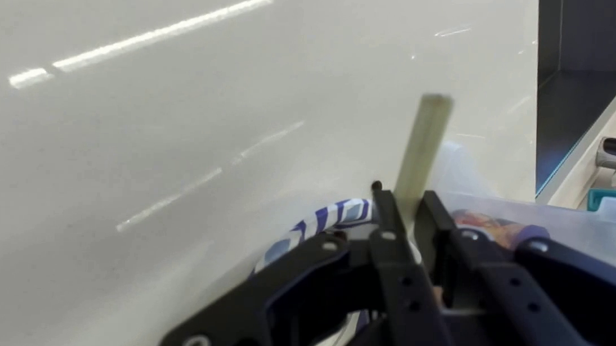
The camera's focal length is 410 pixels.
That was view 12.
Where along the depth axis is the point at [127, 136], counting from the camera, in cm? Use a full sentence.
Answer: The point at [127, 136] lies at roughly 16.6 cm from the camera.
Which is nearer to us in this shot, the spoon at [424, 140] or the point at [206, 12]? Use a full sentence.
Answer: Of the spoon at [424, 140] and the point at [206, 12], the camera is closer to the spoon at [424, 140].
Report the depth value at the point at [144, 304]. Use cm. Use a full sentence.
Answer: The range from the camera to the point at [144, 304] is 18.5 cm.
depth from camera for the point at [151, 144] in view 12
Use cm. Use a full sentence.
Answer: Measured from the camera, the point at [151, 144] in view 12 is 17.3 cm away.
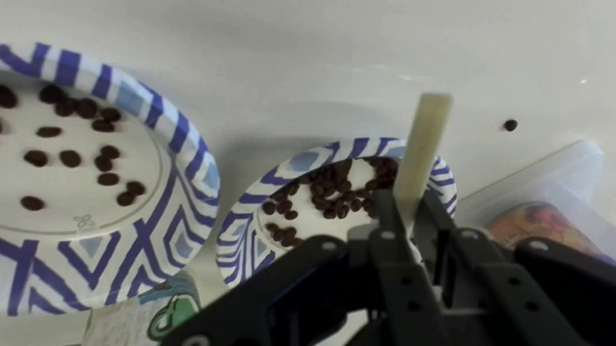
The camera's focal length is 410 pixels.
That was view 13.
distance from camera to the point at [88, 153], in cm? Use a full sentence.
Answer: The camera sees the point at [88, 153] at a depth of 20.3 cm.
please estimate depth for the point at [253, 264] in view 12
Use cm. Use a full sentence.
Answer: The depth of the point at [253, 264] in view 12 is 22.2 cm.
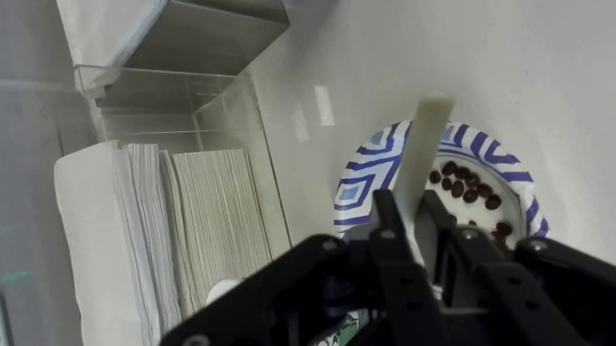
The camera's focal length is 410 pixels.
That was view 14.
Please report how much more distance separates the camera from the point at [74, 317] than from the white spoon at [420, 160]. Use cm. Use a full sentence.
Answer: The range offset of the point at [74, 317] beyond the white spoon at [420, 160] is 24.4 cm.
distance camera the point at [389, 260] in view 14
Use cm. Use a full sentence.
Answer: Measured from the camera, the point at [389, 260] in view 14 is 11.0 cm away.
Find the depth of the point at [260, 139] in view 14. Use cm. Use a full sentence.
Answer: The point at [260, 139] in view 14 sits 41.0 cm from the camera.
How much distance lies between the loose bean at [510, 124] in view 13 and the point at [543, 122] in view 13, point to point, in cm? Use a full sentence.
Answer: The loose bean at [510, 124] in view 13 and the point at [543, 122] in view 13 are 3.1 cm apart.
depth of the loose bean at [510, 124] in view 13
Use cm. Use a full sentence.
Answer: The distance between the lens and the loose bean at [510, 124] in view 13 is 26.8 cm.
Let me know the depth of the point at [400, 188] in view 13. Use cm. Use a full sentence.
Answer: Along the camera's viewing axis, the point at [400, 188] in view 13 is 15.8 cm out.
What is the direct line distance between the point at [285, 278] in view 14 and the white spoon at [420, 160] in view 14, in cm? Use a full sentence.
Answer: The distance separating the point at [285, 278] in view 14 and the white spoon at [420, 160] in view 14 is roughly 7.4 cm.
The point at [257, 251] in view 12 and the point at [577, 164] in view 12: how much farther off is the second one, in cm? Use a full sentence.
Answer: The distance from the camera to the point at [577, 164] in view 12 exceeds that to the point at [257, 251] in view 12 by 39.6 cm.
